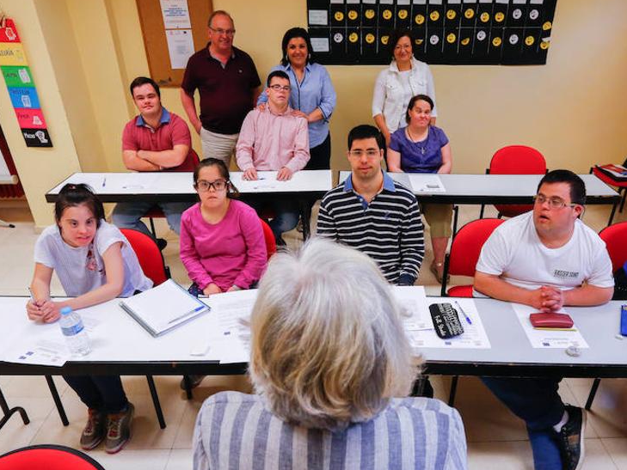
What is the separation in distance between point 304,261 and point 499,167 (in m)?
3.17

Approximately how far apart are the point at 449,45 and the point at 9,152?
4223mm

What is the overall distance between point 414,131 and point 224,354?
7.56 ft

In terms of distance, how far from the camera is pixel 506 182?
322cm

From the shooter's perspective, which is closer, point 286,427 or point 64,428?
point 286,427

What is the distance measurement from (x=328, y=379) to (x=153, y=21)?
4207mm

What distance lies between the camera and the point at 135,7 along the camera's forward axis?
405 cm

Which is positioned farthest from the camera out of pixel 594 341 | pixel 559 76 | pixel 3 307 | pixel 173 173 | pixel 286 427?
pixel 559 76

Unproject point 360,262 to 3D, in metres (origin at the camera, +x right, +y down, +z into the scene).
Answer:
(0.09, 0.05, 0.81)

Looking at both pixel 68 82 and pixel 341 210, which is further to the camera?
pixel 68 82

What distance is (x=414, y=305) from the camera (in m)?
1.85

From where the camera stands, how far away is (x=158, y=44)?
13.7 ft

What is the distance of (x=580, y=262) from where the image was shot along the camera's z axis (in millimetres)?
1854

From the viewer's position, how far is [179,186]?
322 centimetres

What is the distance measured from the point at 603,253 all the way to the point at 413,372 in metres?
1.42

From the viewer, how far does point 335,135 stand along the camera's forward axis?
4.54 metres

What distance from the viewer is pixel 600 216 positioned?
4203 millimetres

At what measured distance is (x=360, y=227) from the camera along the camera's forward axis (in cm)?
231

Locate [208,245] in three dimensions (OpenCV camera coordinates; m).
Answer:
(-0.53, 0.05, 2.37)

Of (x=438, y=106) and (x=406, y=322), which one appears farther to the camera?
(x=438, y=106)

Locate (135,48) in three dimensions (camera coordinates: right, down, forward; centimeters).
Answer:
(-159, -168, 421)

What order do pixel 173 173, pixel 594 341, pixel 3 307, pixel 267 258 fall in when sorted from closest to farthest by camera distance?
pixel 594 341 < pixel 3 307 < pixel 267 258 < pixel 173 173

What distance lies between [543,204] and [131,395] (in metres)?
2.23
